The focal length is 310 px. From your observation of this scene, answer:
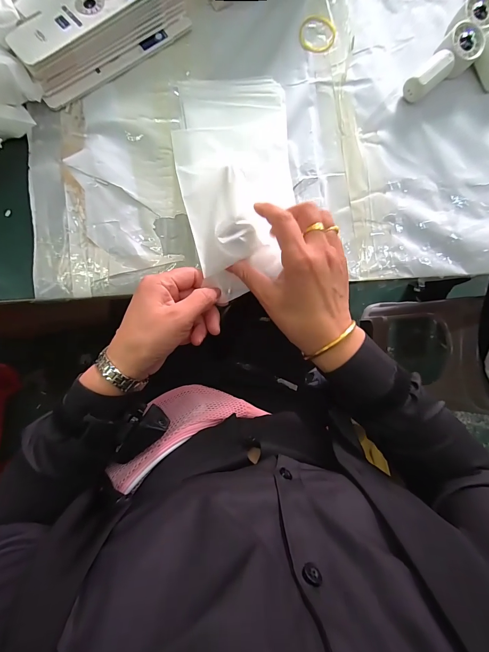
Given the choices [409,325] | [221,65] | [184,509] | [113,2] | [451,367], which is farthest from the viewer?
[409,325]

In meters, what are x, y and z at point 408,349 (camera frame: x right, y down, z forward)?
(0.640, 0.093, 1.206)

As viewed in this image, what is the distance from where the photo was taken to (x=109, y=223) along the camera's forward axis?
348 millimetres

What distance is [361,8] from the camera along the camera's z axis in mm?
405

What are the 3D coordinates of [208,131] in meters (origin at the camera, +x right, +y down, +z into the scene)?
(-0.043, -0.230, 0.365)

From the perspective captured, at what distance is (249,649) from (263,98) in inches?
18.97

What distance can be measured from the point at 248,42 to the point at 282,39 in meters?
0.04

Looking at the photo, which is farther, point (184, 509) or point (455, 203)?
point (455, 203)

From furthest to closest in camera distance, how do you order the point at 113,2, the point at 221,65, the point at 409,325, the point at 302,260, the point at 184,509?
the point at 409,325, the point at 221,65, the point at 113,2, the point at 302,260, the point at 184,509

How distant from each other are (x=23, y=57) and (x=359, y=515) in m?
0.51

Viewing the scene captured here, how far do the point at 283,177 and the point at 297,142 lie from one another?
0.05 m

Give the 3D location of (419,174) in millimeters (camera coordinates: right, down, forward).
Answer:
(226, -195, 398)

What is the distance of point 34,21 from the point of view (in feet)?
1.05

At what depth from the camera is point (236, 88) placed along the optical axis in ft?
1.23

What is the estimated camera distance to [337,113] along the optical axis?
0.39 m

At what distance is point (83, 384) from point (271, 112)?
37.4 cm

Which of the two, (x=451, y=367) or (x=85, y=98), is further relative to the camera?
(x=451, y=367)

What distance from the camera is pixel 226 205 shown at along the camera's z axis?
33.1 cm

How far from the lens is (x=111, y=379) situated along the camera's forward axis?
0.893 ft

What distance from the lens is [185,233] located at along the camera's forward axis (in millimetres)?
356

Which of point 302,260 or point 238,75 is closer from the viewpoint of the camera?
point 302,260

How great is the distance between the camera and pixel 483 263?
39.9 cm

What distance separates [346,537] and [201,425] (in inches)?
7.70
